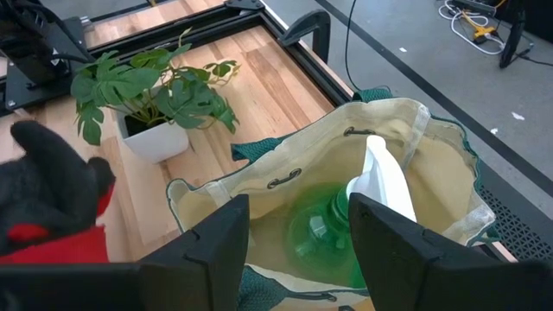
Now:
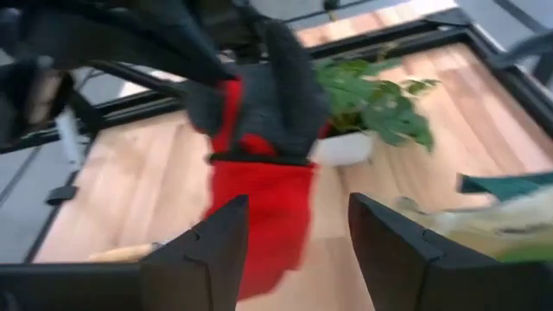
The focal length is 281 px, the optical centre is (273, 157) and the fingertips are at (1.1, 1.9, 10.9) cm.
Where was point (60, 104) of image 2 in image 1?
out of view
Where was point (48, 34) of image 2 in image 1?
out of view
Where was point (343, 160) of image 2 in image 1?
[165, 153]
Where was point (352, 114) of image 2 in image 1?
[154, 107]
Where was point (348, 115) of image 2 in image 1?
[151, 108]
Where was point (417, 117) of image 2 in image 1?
[215, 98]
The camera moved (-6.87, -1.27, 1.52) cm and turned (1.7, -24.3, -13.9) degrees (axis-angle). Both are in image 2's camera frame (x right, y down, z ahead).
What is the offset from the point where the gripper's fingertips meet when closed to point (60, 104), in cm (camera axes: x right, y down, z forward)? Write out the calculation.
In image 1: out of view, so can't triangulate
Depth ≈ 17.5 cm
Right of the camera ≈ -13.5 cm
Down from the camera ≈ -3.3 cm
Offset = (right, down, depth) - fingertips = (-13.5, -3.3, 17.5) - (1.1, 1.9, 10.9) = (-14.6, -5.2, 6.6) cm
Between the fingers? no
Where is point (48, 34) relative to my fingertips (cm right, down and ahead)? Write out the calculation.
In image 1: out of view, so can't triangulate
Depth ≈ 12.2 cm
Right of the camera = (x - centre x) · depth / focal length = (48 - 273) · 12.2 / 281 = -9.8 cm
Down from the camera = (y - centre y) · depth / focal length = (34 - 157) · 12.2 / 281 = -5.3 cm
Offset = (right, down, depth) - fingertips = (-9.8, -5.3, 12.2) - (1.1, 1.9, 10.9) = (-10.9, -7.2, 1.3) cm
Between the fingers? no
